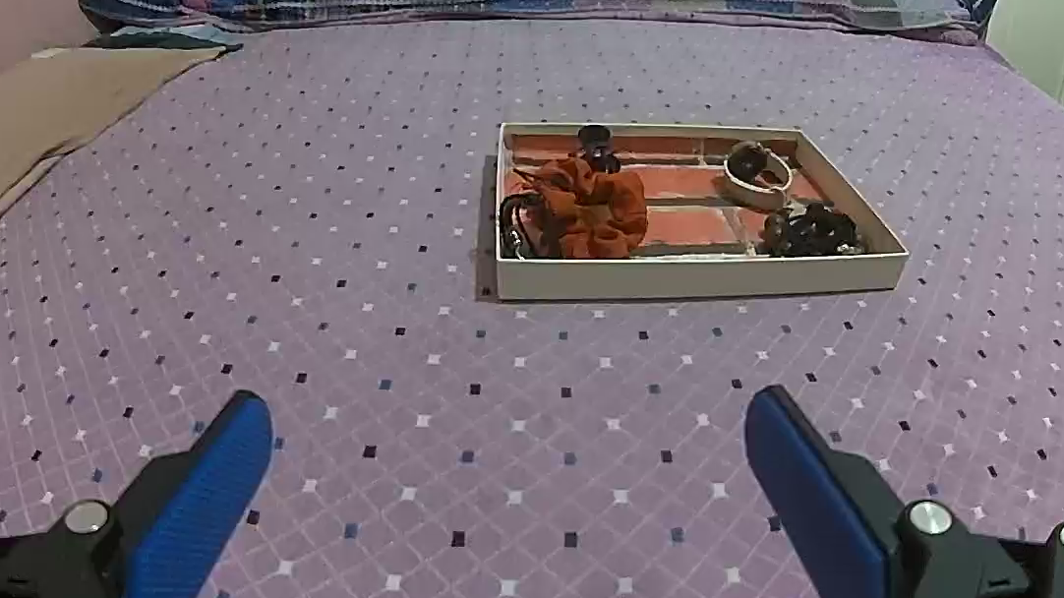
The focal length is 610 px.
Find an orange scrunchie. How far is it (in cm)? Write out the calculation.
Pixel: (599, 212)
Opposite edges: (546, 207), (645, 207)
Size in pixels = 645 - 546 = 99 px
Physical size ≈ 7.6 cm
Depth = focal length * physical size / size in pixels = 610 * 7.6 / 99 = 46.8 cm
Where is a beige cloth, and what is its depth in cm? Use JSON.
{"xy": [3, 150], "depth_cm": 59.6}
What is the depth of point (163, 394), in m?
0.330
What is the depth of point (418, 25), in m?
1.126
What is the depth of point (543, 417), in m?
0.331
